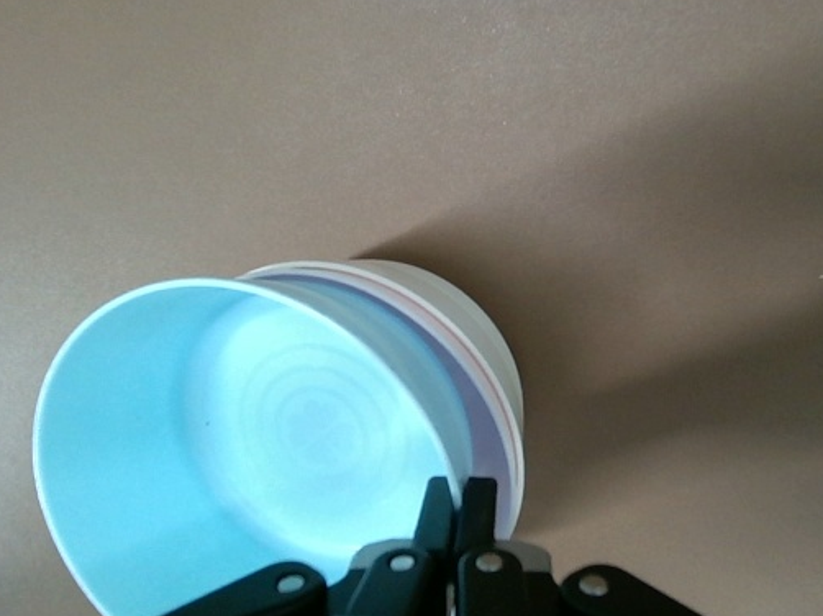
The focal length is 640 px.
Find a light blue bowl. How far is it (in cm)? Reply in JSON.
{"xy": [231, 426], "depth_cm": 19.6}
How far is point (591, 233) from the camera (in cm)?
19.9
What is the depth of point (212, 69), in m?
0.218
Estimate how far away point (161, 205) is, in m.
0.238
